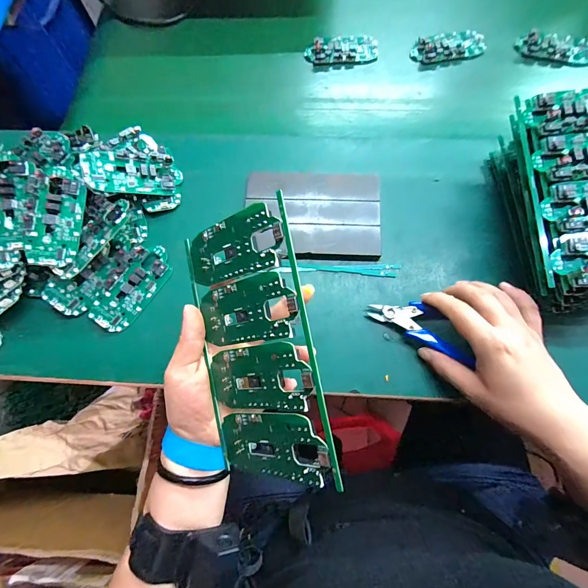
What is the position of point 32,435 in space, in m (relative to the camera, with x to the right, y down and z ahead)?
(-0.370, 0.200, 0.459)

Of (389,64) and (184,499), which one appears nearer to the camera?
(184,499)

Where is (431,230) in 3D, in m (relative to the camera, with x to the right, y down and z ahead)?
(0.149, -0.070, 0.353)

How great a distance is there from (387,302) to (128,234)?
28.8cm

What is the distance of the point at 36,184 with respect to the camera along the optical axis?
310 millimetres

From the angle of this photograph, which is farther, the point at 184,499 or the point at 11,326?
the point at 11,326

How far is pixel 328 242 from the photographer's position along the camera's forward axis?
0.346m

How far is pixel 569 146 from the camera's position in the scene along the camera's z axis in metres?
0.284

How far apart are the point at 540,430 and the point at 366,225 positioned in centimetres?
23.1

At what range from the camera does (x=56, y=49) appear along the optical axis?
587mm

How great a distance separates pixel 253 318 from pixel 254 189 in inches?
7.61

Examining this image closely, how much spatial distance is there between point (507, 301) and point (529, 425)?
101mm

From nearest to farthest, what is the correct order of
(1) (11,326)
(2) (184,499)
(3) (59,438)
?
(2) (184,499) < (1) (11,326) < (3) (59,438)

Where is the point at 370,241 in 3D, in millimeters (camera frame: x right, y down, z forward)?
(82, -57, 347)

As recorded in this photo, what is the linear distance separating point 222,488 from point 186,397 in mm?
92

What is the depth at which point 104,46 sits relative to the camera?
0.451 m

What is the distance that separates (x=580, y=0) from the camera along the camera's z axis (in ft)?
1.561

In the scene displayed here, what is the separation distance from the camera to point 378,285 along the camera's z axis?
0.342 meters

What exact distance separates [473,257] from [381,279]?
0.333ft

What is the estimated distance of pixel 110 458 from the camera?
0.585 m

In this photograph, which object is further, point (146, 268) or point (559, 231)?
point (146, 268)

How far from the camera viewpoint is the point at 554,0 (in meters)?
0.485

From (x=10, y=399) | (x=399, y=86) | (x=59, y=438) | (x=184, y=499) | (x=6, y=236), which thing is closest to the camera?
(x=184, y=499)
